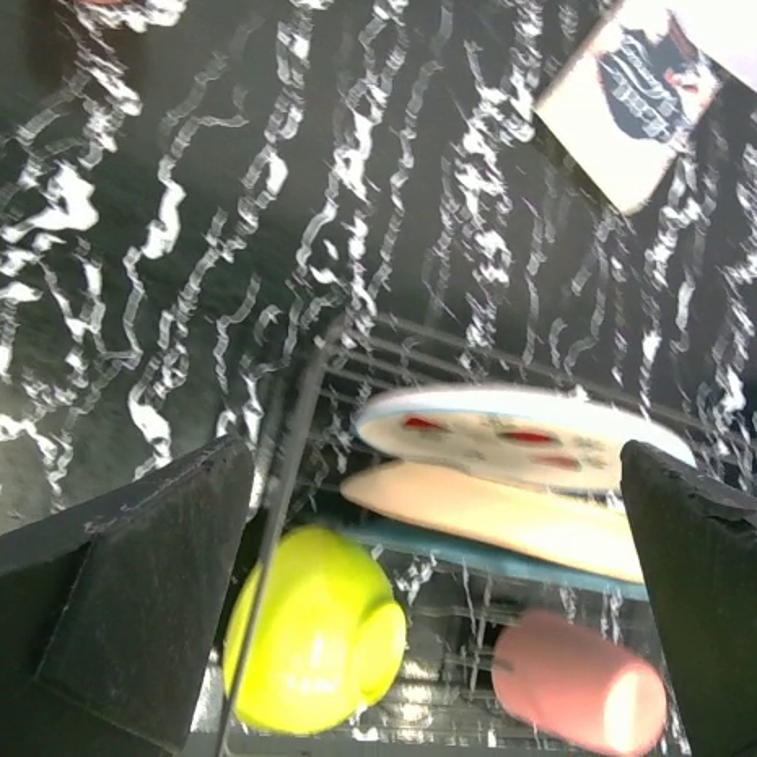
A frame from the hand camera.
Which gripper side, left or right, should face the pink cup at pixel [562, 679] for a sideways push, as the camera sees it?
right
Rotating the image by a half turn, which half holds the pink cup, left or right?
left
